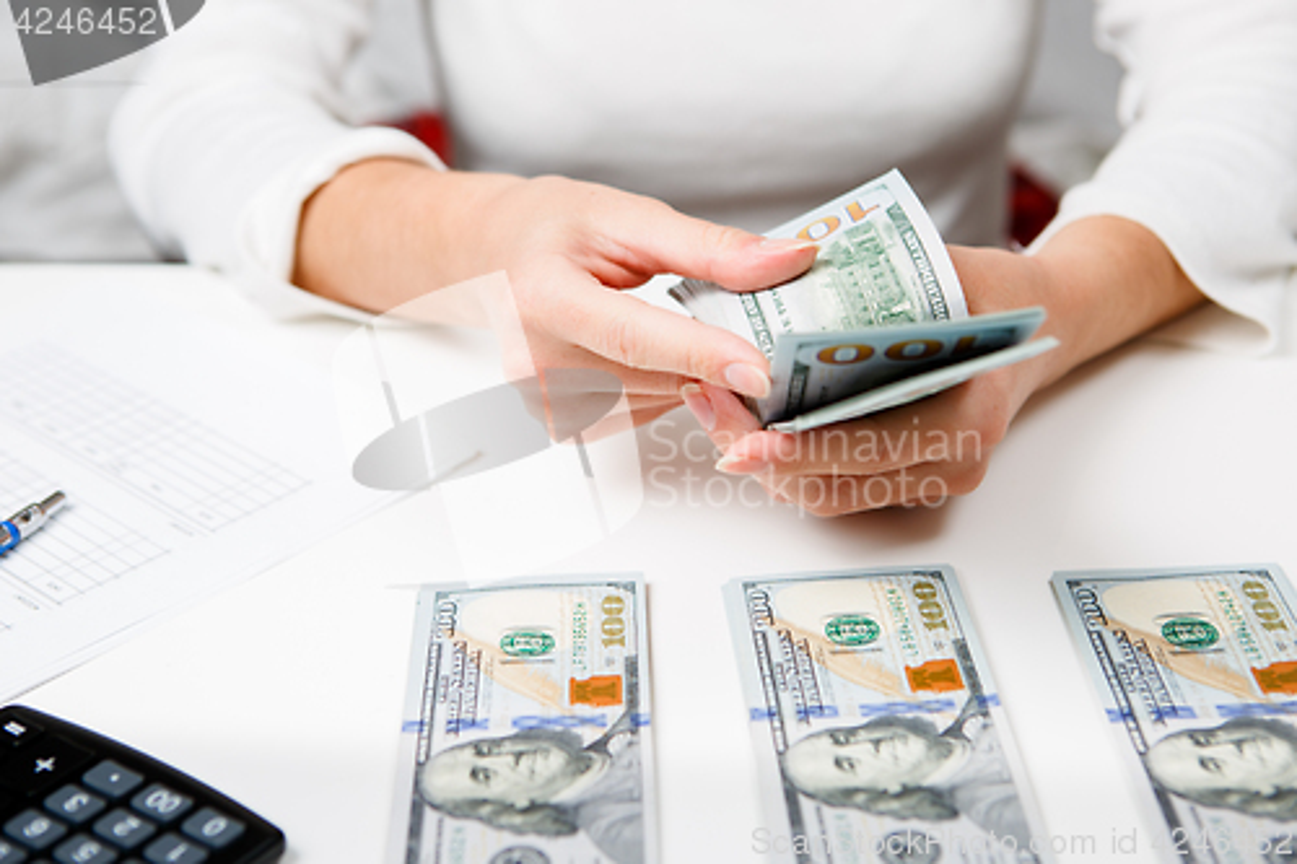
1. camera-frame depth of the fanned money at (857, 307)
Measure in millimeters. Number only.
479
